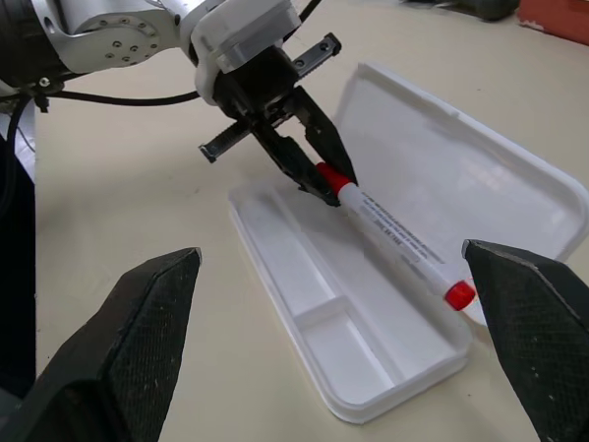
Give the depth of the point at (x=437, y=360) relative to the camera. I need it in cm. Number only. 21.0
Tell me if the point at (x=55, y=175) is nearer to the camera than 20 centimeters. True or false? false
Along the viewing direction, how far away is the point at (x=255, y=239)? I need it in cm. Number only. 28.6
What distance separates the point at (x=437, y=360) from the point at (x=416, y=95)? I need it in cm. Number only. 15.5
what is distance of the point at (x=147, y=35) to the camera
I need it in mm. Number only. 252
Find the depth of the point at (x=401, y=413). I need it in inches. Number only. 7.5
